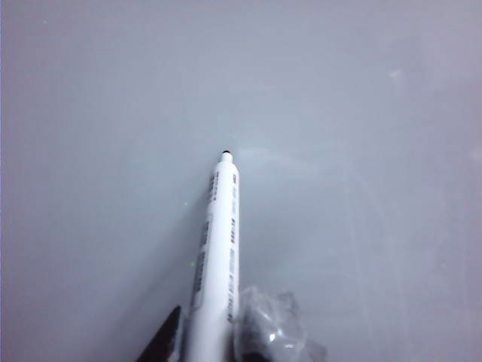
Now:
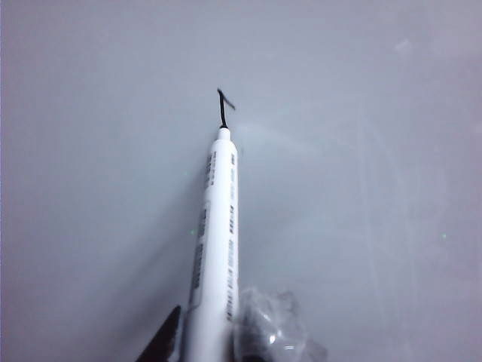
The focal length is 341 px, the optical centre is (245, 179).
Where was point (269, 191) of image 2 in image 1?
[268, 218]
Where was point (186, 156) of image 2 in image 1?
[190, 186]
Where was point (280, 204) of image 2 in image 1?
[278, 230]
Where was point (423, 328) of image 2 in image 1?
out of view
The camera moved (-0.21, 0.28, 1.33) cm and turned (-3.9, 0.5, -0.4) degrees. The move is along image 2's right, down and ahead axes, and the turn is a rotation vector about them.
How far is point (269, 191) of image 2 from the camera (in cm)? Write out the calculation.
Match in image 1: (268, 218)
Lens distortion: small
With the camera's turn undone = (268, 218) rotated by (3.9, -0.5, 0.4) degrees = (265, 195)
Shift in x = 265 − 269 = -4 px, too small to triangulate
Depth by eye ≈ 18.9 cm
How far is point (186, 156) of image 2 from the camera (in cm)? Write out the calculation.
Match in image 1: (190, 186)
Lens distortion: small
With the camera's turn undone = (190, 186) rotated by (3.9, -0.5, 0.4) degrees = (187, 162)
Shift in y = 162 − 156 = 6 px, too small to triangulate
Depth by eye ≈ 19.7 cm
